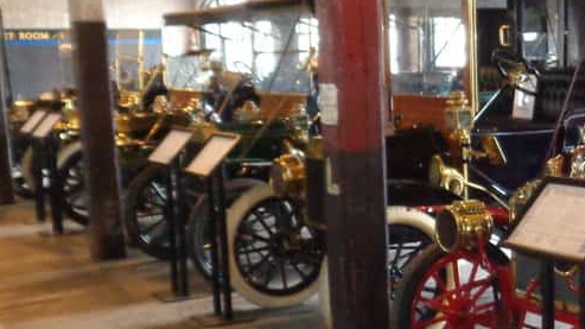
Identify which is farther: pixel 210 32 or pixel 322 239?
pixel 210 32

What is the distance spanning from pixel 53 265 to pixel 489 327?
4510mm

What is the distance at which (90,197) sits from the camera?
7892 mm

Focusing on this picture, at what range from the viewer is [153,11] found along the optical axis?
77.1 ft

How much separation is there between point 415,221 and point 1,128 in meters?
7.08

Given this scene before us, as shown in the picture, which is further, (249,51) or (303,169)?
(249,51)

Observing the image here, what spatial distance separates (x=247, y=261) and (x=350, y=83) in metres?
2.26

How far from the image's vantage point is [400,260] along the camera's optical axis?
6292 mm

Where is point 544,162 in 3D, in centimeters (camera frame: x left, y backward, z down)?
(-136, -544, -2)

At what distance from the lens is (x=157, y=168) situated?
7.99 metres

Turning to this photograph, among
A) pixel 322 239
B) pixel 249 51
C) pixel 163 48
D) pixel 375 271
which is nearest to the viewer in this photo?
pixel 375 271

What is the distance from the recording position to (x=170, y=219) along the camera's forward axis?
22.2ft

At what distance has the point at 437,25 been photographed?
608cm

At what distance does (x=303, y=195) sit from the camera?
18.6 feet

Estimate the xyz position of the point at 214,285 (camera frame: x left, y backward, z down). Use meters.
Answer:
(0.45, -6.05, 0.71)

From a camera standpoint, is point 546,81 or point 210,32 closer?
point 546,81

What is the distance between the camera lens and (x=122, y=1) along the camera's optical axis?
2304 cm

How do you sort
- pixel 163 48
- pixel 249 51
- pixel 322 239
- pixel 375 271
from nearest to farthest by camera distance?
pixel 375 271
pixel 322 239
pixel 249 51
pixel 163 48

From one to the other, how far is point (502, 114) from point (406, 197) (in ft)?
3.17

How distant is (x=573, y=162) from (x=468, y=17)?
4.64ft

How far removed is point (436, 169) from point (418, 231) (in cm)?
58

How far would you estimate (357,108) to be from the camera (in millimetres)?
4410

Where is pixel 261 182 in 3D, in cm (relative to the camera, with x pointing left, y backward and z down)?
(18, -651, 11)
